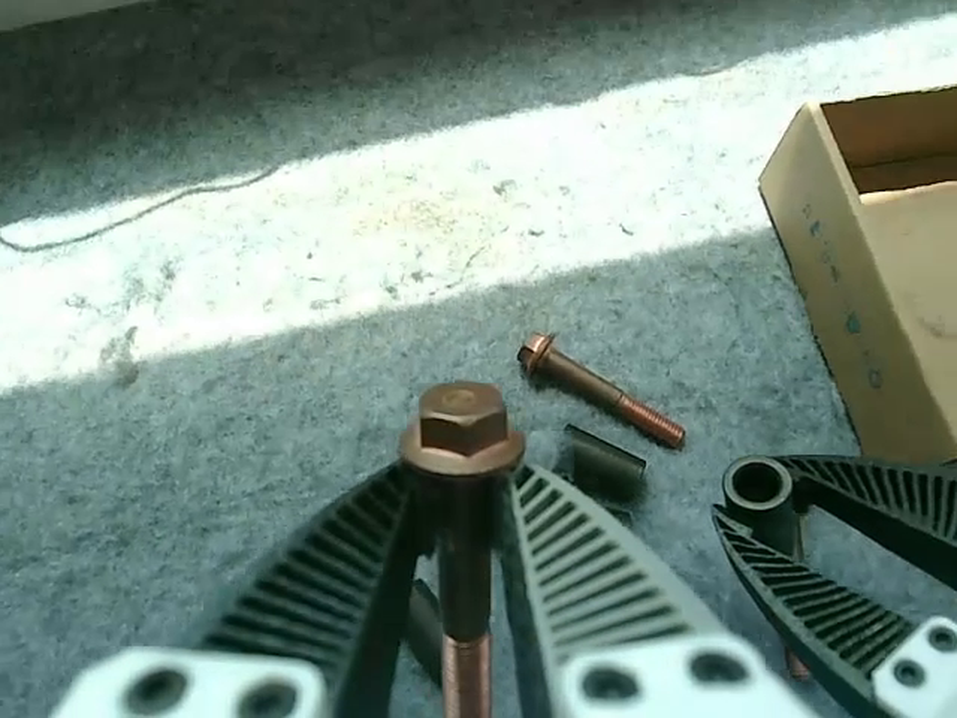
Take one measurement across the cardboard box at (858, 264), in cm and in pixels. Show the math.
Actual span ≈ 13.9 cm
Endpoints: (858, 99), (858, 433)
Span in the image = 433 − 99 = 334 px
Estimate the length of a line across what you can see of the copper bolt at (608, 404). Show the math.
Actual span ≈ 6.9 cm
Endpoints: (525, 344), (664, 444)
Span in the image = √((664 − 525)² + (444 − 344)²) = 171 px
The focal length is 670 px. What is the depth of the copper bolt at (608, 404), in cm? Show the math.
Distance = focal length × actual span / span in the image = 670 × 6.9 / 171 = 27.0 cm
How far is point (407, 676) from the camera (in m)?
0.242
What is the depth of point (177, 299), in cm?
30.5
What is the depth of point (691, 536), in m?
0.259
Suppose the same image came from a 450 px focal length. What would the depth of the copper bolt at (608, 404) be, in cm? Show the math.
Distance = focal length × actual span / span in the image = 450 × 6.9 / 171 = 18.2 cm
